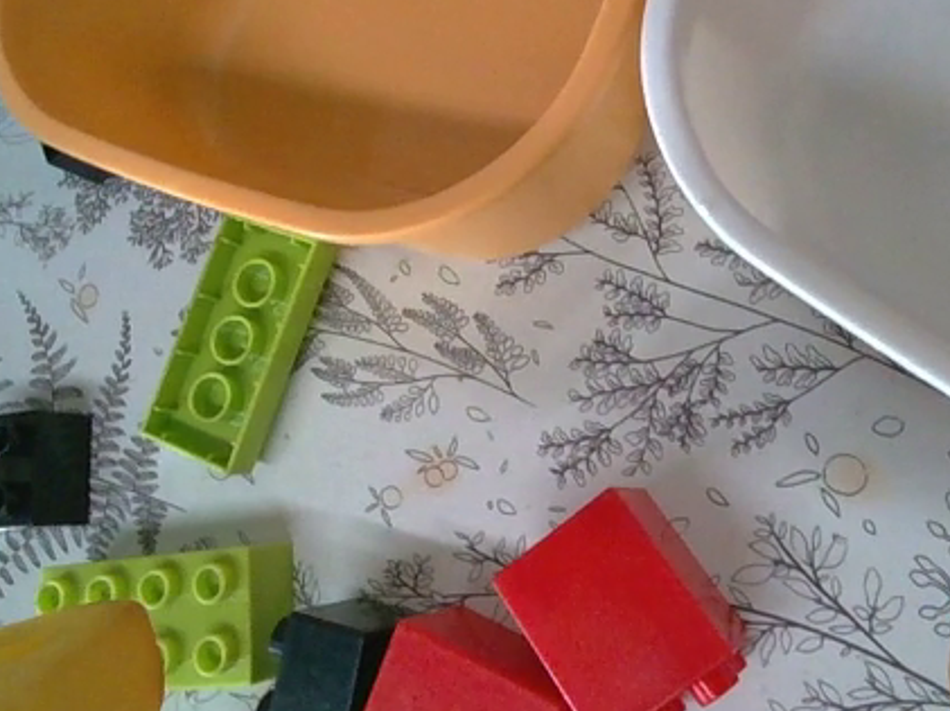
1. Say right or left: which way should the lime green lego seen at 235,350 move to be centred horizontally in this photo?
right
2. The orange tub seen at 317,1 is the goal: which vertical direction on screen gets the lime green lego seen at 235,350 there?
up
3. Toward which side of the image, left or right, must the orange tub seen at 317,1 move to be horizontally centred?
right
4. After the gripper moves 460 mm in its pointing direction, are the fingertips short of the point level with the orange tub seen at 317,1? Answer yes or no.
no
